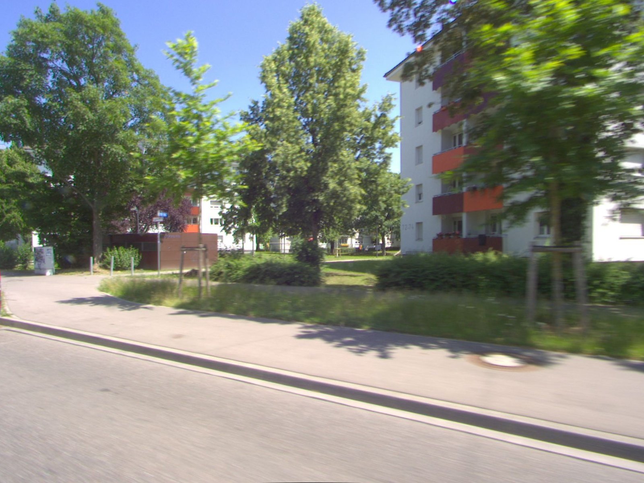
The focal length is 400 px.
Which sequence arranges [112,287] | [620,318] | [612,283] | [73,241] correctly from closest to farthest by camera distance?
[620,318] → [612,283] → [112,287] → [73,241]

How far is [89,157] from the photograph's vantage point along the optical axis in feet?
68.0

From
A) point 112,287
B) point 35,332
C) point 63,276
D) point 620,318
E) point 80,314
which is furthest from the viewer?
point 63,276

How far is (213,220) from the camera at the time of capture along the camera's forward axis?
62311 mm

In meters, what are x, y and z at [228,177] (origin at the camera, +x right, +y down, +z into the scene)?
(-2.55, -1.66, 10.62)

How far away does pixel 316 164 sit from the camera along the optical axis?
15844 millimetres

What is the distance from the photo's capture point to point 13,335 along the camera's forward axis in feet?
22.3

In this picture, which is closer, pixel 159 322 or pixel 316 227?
pixel 159 322

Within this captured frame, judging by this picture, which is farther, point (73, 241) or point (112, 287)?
point (73, 241)

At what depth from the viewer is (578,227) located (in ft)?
31.1

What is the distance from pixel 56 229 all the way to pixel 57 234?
1.81 metres

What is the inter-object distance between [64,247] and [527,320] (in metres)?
23.7

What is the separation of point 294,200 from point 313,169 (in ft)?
5.89

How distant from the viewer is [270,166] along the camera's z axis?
16.5m

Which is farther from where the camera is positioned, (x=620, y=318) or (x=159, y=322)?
(x=159, y=322)

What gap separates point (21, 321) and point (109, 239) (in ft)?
65.1

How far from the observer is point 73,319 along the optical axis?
25.2 feet

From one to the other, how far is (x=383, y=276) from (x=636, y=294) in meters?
5.76

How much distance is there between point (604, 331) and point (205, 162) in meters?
8.32

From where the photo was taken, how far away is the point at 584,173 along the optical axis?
594cm

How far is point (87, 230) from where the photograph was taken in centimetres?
2272

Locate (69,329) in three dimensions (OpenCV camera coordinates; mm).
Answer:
(-4490, 1505, 6852)

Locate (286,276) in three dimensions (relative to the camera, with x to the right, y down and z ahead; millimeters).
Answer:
(-1185, 1114, 12975)
